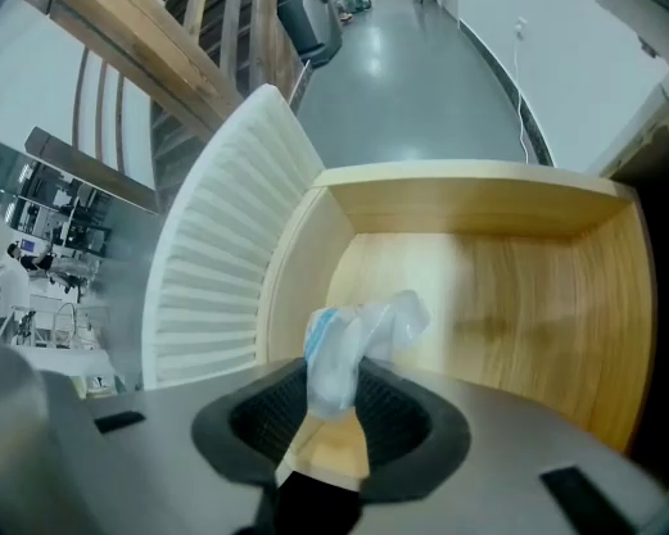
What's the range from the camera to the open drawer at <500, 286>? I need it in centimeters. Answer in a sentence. It's 16.7cm away.
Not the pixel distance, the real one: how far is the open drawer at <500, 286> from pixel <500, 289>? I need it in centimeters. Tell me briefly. About 0.3cm apart.
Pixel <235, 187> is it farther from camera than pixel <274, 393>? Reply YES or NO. YES.
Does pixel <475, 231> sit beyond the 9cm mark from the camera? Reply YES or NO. YES.
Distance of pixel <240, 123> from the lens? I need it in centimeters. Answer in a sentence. The camera is 8.0cm from pixel <240, 123>.
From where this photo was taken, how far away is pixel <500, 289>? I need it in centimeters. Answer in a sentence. It's roughly 16.6cm from the lens.
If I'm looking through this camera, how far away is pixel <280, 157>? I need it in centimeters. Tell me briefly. Roughly 10.7cm.
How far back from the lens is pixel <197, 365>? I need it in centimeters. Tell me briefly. Around 8.7cm.
